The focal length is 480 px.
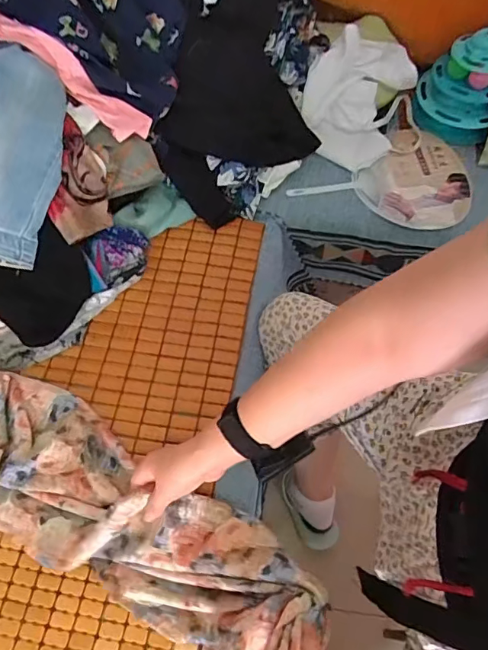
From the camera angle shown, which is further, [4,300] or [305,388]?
[4,300]

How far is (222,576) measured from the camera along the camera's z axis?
488 mm

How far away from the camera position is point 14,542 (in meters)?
0.576

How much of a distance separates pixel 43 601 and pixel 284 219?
69.0cm

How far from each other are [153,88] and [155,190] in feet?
0.482

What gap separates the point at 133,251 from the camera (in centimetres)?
76.9

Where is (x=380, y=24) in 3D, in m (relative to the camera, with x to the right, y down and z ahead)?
(0.261, -0.563, 0.945)

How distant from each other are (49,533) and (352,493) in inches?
23.59

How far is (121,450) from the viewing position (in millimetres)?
622

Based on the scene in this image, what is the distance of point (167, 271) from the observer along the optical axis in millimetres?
792

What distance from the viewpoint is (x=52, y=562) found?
1.778 ft

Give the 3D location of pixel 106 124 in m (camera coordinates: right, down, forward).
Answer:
(-0.196, -0.284, 0.724)

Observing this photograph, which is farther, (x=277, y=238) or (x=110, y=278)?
(x=277, y=238)

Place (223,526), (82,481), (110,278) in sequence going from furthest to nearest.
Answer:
(110,278) > (82,481) > (223,526)

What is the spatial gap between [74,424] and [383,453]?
401mm

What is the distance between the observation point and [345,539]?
92.4cm

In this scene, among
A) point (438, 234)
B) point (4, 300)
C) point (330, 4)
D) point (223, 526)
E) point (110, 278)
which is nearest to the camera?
point (223, 526)

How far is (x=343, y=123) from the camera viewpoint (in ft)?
3.070

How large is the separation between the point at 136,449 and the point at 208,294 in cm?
26.8

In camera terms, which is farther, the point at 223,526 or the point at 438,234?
the point at 438,234

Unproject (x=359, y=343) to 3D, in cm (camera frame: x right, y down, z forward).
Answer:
(9.3, 1.6, 37.8)

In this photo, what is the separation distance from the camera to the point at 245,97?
2.809 ft

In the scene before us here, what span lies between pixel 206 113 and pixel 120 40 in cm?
16.1
